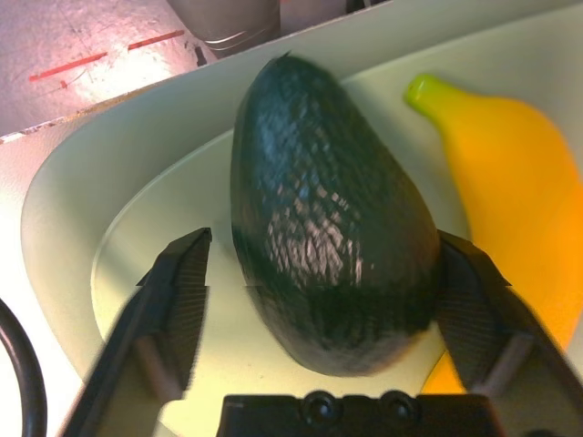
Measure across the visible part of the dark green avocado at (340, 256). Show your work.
Physical size: about 8.3 cm
Edge pixels: (236, 116), (408, 346)
Size in pixels = sqrt((408 - 236)^2 + (346 - 116)^2) = 287 px
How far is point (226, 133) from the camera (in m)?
0.130
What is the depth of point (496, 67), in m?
0.125
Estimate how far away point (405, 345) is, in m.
0.101
